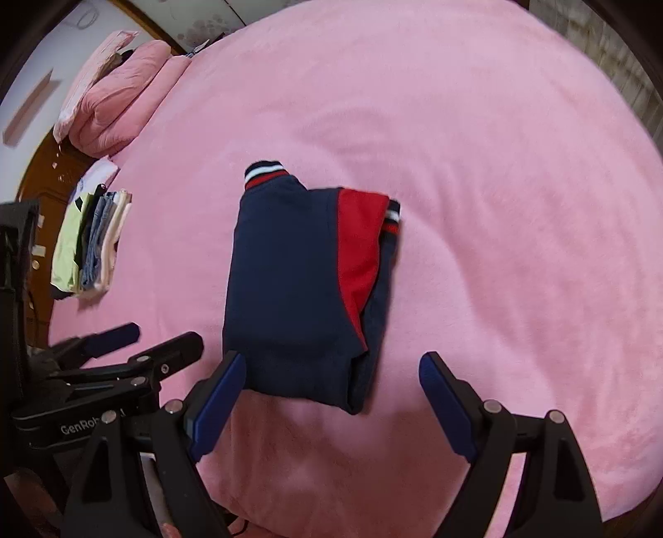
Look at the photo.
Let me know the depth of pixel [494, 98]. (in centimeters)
20 cm
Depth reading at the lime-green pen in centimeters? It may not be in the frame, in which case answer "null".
null
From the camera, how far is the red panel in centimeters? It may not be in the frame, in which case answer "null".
20 cm
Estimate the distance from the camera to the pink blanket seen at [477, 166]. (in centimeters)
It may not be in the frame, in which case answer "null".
20 cm
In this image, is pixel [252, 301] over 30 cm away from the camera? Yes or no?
no
